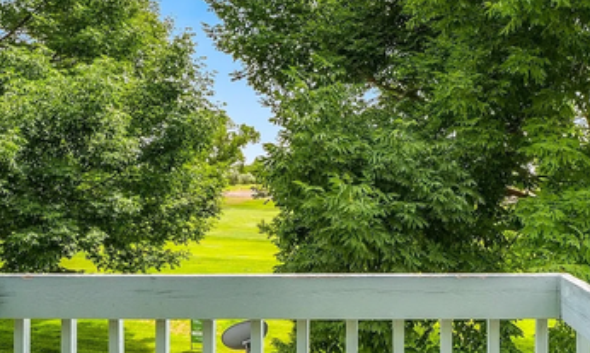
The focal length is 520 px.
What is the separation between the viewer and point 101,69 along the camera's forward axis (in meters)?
6.01

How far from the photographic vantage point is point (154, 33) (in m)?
9.02

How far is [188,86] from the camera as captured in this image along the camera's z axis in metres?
7.02

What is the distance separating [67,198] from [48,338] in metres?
4.06

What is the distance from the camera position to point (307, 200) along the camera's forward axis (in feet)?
13.8

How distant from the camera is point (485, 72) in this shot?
4342 millimetres

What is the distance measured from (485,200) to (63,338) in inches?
165

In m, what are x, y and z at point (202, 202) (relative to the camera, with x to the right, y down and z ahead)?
(-1.13, 0.33, 7.05)

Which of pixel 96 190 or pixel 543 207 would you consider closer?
pixel 543 207

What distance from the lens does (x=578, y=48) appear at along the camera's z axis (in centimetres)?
397

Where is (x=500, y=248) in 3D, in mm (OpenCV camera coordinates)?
(2045, 714, 4927)

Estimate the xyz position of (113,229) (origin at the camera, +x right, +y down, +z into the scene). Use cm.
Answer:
(-187, 57, 602)

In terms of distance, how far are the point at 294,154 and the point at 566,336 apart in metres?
2.60

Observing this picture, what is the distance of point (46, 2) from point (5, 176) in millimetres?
3319

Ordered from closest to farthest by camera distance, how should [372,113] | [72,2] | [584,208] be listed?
1. [584,208]
2. [372,113]
3. [72,2]

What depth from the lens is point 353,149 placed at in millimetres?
4286

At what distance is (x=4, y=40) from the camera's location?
7.88m

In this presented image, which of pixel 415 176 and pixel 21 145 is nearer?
pixel 415 176

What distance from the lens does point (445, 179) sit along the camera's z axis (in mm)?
4191

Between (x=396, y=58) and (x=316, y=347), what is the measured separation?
3.04m

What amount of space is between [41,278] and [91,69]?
16.9ft

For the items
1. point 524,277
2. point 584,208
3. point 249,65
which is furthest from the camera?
point 249,65

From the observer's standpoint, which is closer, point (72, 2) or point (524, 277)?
point (524, 277)
